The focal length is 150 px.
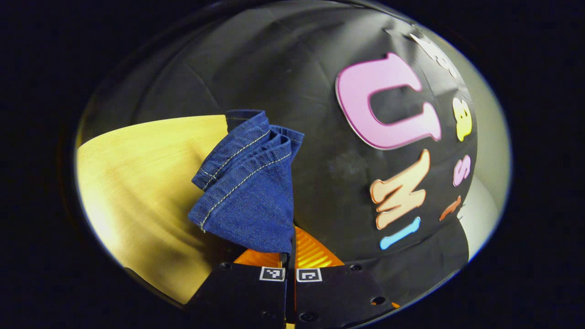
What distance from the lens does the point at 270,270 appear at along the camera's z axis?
0.065 meters

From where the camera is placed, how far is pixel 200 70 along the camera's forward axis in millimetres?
310

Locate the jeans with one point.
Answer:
(247, 182)

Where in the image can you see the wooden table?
[137,182]

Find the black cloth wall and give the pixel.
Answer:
[283, 68]
